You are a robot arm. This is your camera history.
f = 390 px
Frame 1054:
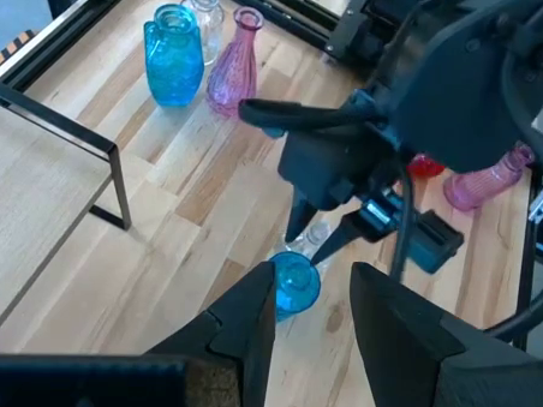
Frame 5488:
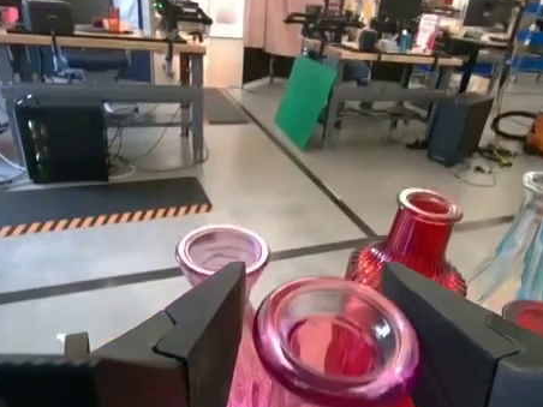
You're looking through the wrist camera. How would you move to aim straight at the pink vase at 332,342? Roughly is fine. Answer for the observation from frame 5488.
1 mm to the right and 2 mm down, roughly.
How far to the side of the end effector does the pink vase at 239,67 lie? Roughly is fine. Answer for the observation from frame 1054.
It comes to 68 mm to the left.
